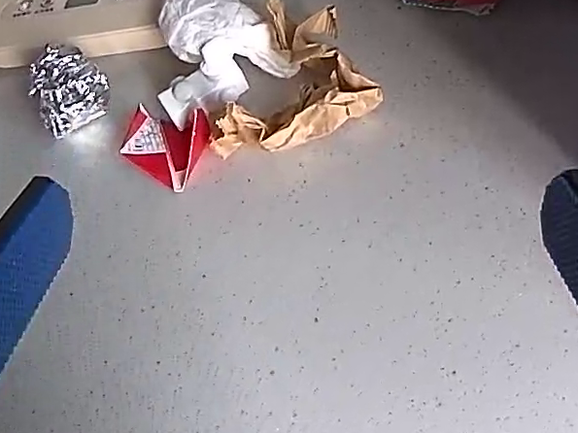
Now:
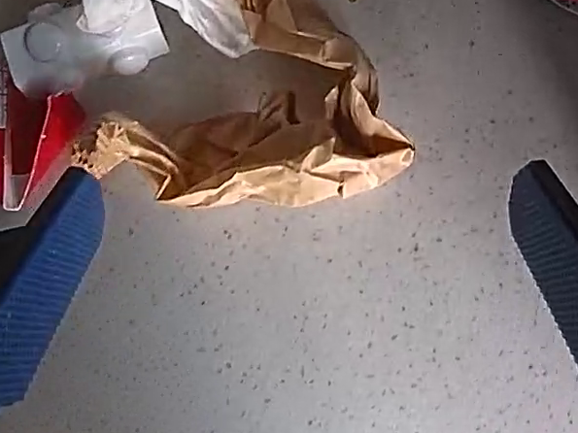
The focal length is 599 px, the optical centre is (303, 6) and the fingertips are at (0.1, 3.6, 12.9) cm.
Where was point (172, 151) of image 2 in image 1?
[262, 119]
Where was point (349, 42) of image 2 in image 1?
[334, 47]
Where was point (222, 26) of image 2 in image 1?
[273, 64]
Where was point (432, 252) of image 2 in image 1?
[411, 144]
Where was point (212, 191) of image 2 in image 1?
[286, 131]
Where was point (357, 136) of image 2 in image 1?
[349, 87]
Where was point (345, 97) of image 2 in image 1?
[338, 69]
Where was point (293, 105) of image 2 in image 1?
[316, 85]
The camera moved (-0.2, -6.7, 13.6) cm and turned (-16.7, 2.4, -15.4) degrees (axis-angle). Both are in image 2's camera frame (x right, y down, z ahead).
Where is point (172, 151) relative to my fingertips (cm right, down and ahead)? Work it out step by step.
Same point in image 1: (262, 119)
Lens distortion: small
Without the rotation = (262, 119) rotated by (16.7, -2.4, 15.4) degrees = (232, -73)
Parallax in y = -73 - 151 = -224 px
Pixels from centre = -73 - 6 = -79 px
Depth = (focal length * move down - pixels from centre * move ahead) / parallax = (599 * (-6.7) - (-79) * 13.6) / (-224) = (-4013.3 - (-1074.4)) / (-224) = -2938.9 / (-224) = 13.1 cm
Right of the camera ≈ -3.0 cm
Down from the camera ≈ 3.3 cm
From the fingertips = (right, down, depth) - fingertips = (-3.0, 3.3, 13.1) - (0.1, 3.6, 12.9) = (-3.1, -0.3, 0.2) cm
If I closed now, would that point be between the fingertips? maybe
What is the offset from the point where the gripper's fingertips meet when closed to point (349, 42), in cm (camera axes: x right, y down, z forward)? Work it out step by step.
Same point in image 1: (334, 47)
Lens distortion: small
Without the rotation = (334, 47) rotated by (16.7, -2.4, 15.4) degrees = (321, -124)
Parallax in y = -124 - 42 = -166 px
Pixels from centre = -124 - 6 = -130 px
Depth = (focal length * move down - pixels from centre * move ahead) / parallax = (599 * (-6.7) - (-130) * 13.6) / (-166) = (-4013.3 - (-1768)) / (-166) = -2245.3 / (-166) = 13.5 cm
Right of the camera = (x - centre x) * depth / focal length = (349 - 303) * 13.5 / 599 = 1.0 cm
Down from the camera = (y - centre y) * depth / focal length = (42 - 6) * 13.5 / 599 = 0.8 cm
From the fingertips = (right, down, depth) - fingertips = (1.0, 0.8, 13.5) - (0.1, 3.6, 12.9) = (0.9, -2.8, 0.6) cm
If I closed now, would that point be between the fingertips? no
